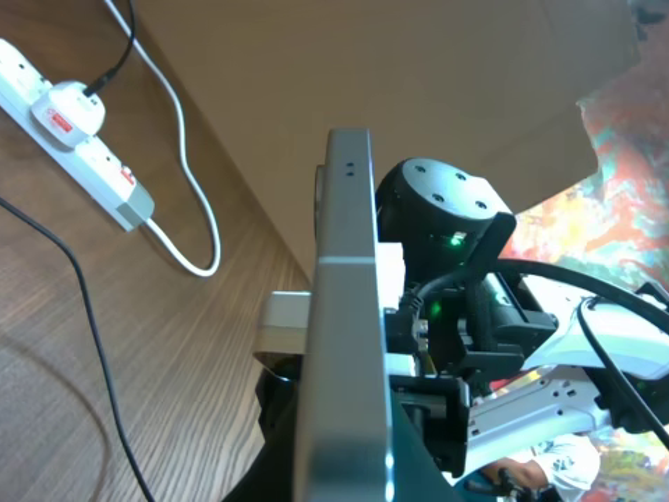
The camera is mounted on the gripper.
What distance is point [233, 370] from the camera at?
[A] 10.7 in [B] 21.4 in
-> B
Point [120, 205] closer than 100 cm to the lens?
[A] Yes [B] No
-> A
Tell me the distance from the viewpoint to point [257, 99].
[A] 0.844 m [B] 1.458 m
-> A
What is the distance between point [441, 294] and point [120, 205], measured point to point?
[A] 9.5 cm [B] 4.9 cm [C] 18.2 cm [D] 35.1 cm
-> D
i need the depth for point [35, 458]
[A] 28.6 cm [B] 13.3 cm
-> A
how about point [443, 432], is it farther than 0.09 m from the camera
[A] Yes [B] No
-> A
